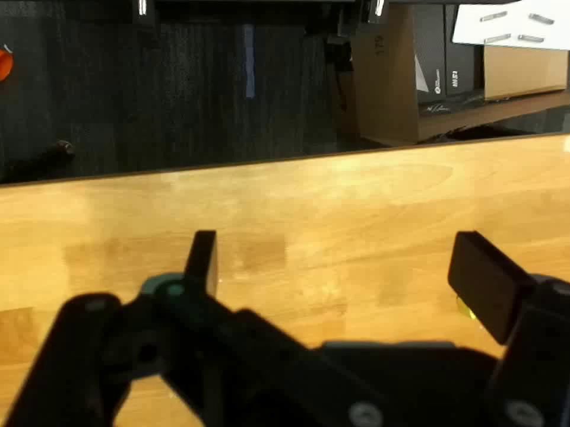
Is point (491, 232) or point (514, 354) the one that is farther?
point (491, 232)

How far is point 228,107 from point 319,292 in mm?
848

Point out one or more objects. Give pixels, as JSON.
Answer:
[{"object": "yellow cube", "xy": [465, 307]}]

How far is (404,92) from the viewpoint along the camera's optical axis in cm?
95.8

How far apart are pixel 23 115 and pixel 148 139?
340 mm

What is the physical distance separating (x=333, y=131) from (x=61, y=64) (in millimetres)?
805

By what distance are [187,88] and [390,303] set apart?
2.981ft

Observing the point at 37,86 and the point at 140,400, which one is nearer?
the point at 140,400

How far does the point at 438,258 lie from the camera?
0.601 m

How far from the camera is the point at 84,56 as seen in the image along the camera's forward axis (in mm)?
1161

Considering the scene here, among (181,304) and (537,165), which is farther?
(537,165)

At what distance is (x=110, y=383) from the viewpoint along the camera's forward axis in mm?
105

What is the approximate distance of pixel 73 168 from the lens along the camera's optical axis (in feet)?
4.044

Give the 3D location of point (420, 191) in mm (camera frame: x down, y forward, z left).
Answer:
(-28, 570, -172)

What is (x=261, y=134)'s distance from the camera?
1328 millimetres

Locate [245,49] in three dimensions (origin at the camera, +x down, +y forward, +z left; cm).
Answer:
(-47.3, 125.0, 11.4)

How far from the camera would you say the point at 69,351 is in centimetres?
8.7

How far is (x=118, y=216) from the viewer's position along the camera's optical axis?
19.59 inches
